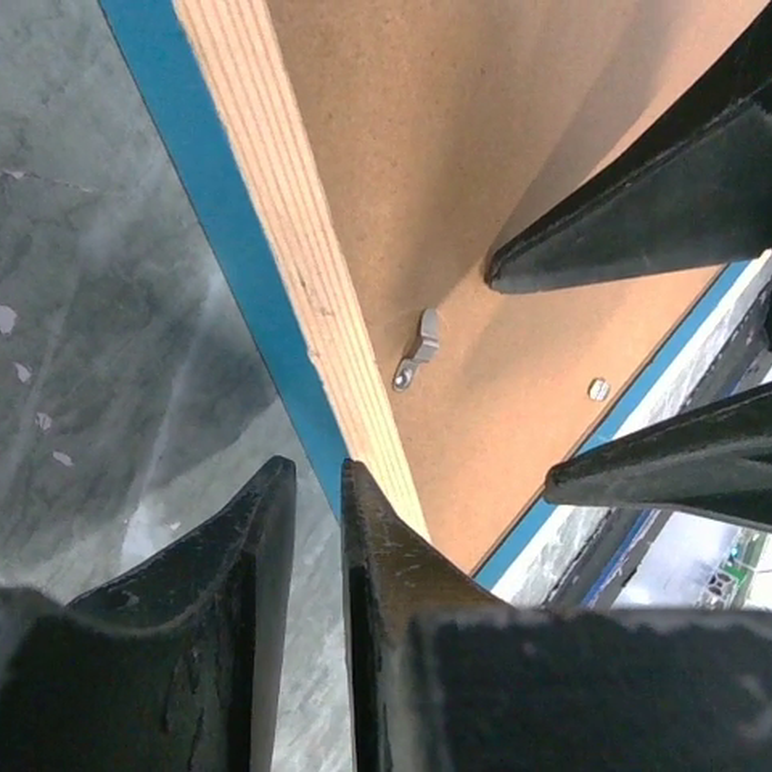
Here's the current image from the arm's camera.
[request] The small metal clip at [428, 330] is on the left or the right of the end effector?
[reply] That's right.
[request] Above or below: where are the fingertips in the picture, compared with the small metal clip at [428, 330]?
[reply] In the picture, the fingertips are below the small metal clip at [428, 330].
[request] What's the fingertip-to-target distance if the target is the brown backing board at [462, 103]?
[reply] I estimate 3.5 inches.
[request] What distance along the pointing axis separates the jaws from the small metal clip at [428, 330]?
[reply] Approx. 1.7 inches.
